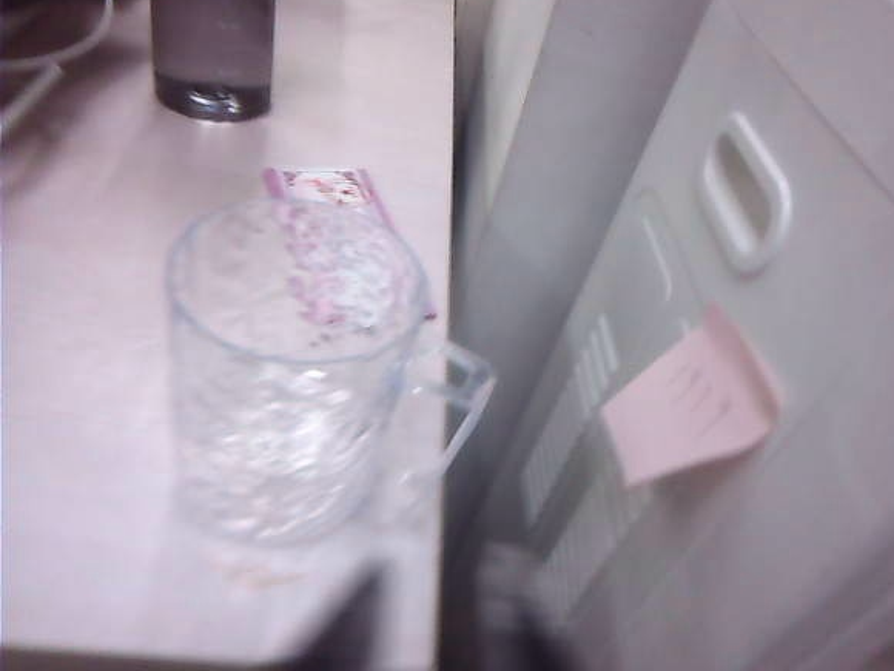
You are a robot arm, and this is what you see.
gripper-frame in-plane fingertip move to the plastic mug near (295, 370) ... left by 5.4 centimetres / down by 3.8 centimetres
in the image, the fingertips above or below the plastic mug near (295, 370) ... below
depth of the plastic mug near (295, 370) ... 20.5 centimetres
